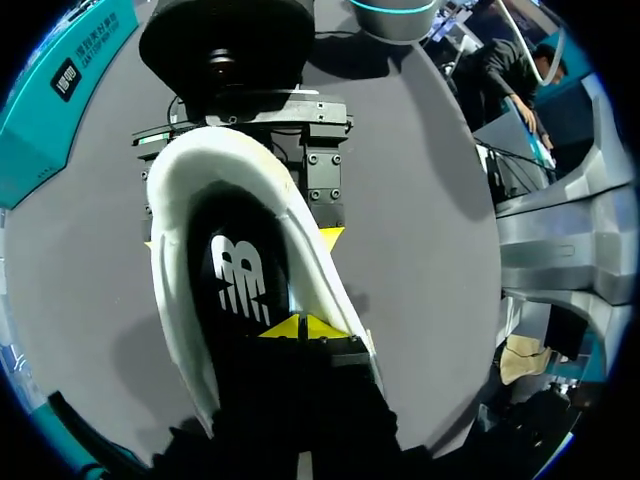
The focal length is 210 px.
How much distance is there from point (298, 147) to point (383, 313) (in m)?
0.172

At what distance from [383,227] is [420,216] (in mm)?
51

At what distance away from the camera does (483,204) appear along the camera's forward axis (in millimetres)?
237

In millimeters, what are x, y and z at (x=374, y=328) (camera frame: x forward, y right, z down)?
(179, 57, 83)

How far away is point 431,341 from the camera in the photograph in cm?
19.4

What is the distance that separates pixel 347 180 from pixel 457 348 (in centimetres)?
25.5

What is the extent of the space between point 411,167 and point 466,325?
217 mm

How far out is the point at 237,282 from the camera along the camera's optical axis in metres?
0.115

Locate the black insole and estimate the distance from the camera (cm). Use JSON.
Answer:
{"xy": [241, 281], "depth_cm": 11.6}

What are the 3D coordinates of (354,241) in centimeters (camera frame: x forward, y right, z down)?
(18.2, 3.6, 0.2)

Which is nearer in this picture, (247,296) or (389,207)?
(247,296)

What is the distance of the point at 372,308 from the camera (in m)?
0.180

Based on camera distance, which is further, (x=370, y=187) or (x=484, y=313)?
(x=484, y=313)

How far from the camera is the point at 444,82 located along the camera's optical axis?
0.842 ft

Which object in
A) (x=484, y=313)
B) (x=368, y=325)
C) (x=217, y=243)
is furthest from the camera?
(x=484, y=313)

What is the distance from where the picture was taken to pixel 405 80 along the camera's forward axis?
0.228 metres

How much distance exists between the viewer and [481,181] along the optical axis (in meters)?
0.242

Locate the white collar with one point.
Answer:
(175, 200)

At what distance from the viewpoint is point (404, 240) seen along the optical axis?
7.66 inches
